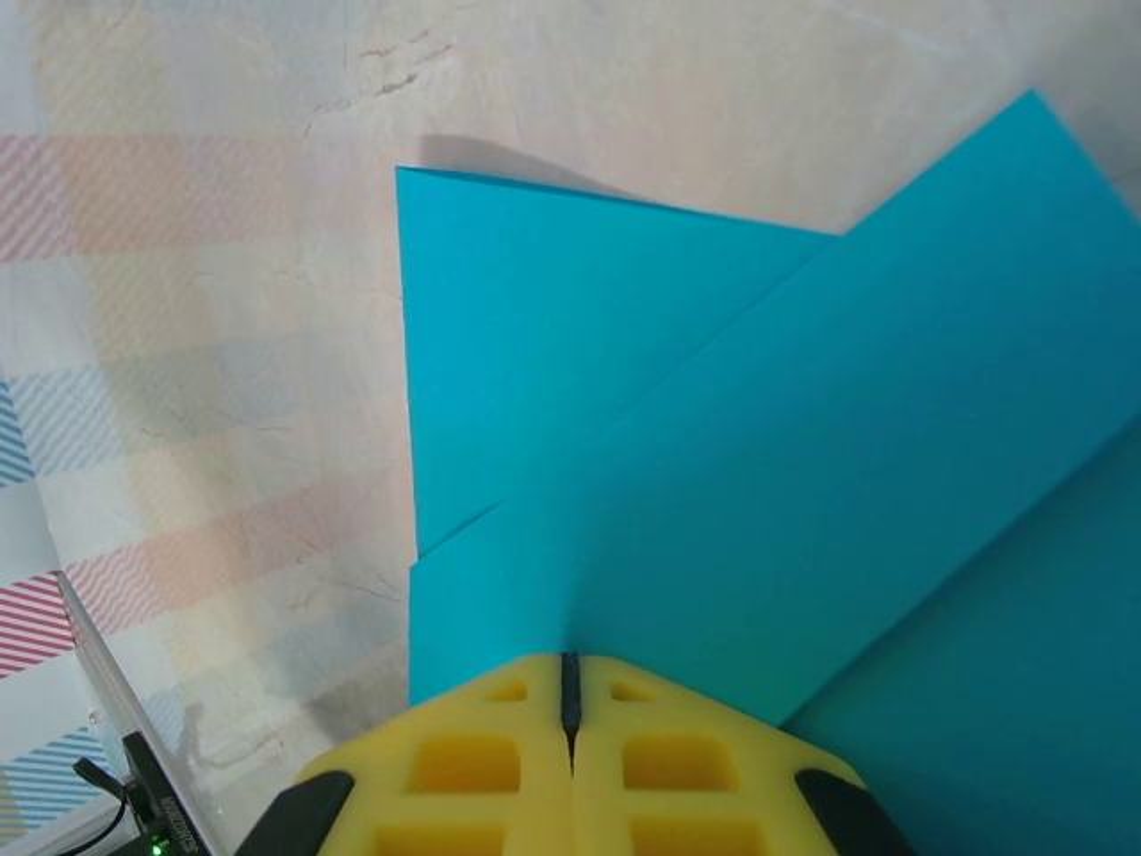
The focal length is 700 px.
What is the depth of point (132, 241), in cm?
19.1
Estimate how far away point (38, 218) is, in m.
0.271
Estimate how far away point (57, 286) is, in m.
0.280
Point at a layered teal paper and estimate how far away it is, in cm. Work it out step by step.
Position in the image: (826, 462)
Opposite edges: (694, 355), (898, 621)
Size in the image = √((898 − 694)² + (621 − 355)²) = 335 px
True size ≈ 3.0 cm
Distance from the camera = focal length × true size ÷ size in the image = 700 × 3.0 ÷ 335 = 6.3 cm
